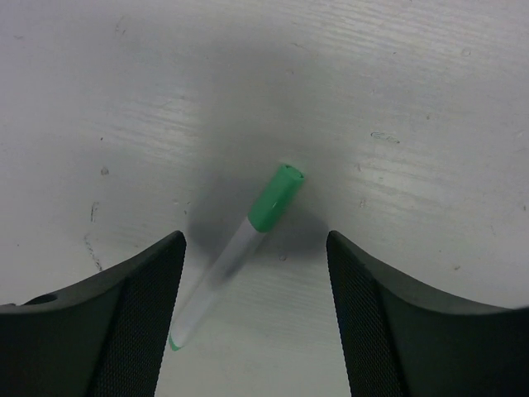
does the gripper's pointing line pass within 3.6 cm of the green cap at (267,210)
yes
